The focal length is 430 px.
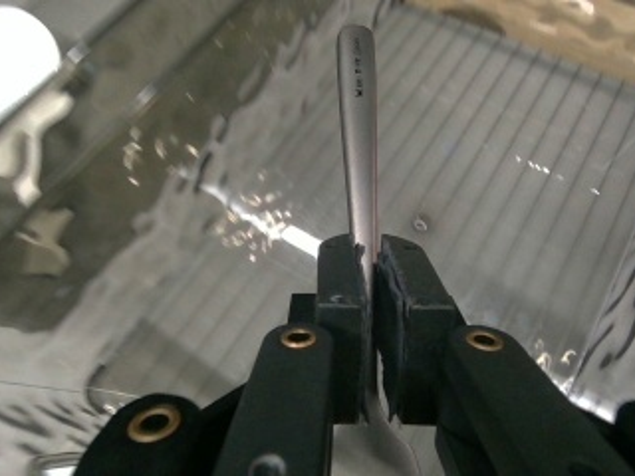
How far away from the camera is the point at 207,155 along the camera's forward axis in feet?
0.637

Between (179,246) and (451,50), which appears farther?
(451,50)

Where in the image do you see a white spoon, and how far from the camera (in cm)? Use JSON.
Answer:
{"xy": [0, 50], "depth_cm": 20.4}

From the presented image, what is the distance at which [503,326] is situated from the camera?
0.526ft

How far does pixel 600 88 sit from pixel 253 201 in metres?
0.174

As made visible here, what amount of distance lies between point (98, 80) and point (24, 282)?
74 millimetres

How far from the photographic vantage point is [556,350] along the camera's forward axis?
0.155 metres

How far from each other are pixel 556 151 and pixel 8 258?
218 mm

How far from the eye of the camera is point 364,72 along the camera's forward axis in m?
0.124

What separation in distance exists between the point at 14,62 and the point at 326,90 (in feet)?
0.485

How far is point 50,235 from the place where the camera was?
149 mm

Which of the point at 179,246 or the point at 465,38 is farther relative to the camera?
the point at 465,38

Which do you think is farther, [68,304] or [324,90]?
[324,90]

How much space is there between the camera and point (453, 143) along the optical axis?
0.195 metres

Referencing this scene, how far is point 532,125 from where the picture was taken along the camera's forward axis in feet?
0.647

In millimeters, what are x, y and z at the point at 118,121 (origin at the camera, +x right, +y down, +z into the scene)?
(-69, -40, 149)

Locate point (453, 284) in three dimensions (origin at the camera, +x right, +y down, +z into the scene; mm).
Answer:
(53, 18, 168)

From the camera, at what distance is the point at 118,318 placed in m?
0.167

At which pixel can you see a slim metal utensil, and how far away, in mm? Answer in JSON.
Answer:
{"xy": [358, 127], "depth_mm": 114}
